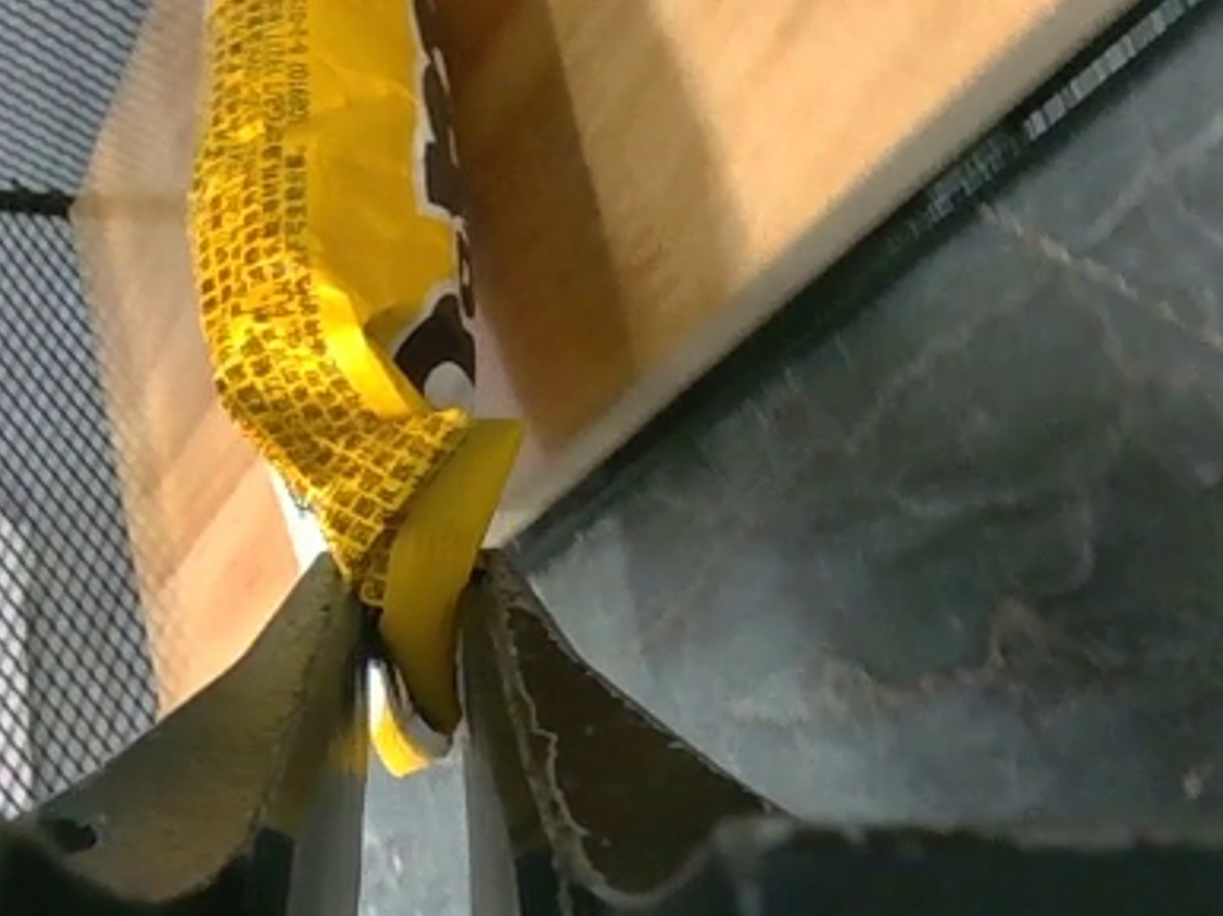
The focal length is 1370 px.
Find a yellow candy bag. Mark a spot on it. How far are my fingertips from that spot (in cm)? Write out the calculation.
Where the fingertips would meet: pixel (412, 577), depth ≈ 15.0 cm
Yellow candy bag: pixel (327, 182), depth ≈ 13.5 cm
Forward = object depth - fingertip depth = 13.5 - 15.0 = -1.5 cm
Right of the fingertips ≈ -0.8 cm
Down from the fingertips ≈ -4.0 cm
Total distance = √(forward² + right² + down²) = √((-1.5)² + (-0.8)² + (-4.0)²) = 4.3 cm
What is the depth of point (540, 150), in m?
0.167
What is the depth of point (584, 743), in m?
0.091
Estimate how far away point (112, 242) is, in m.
0.314
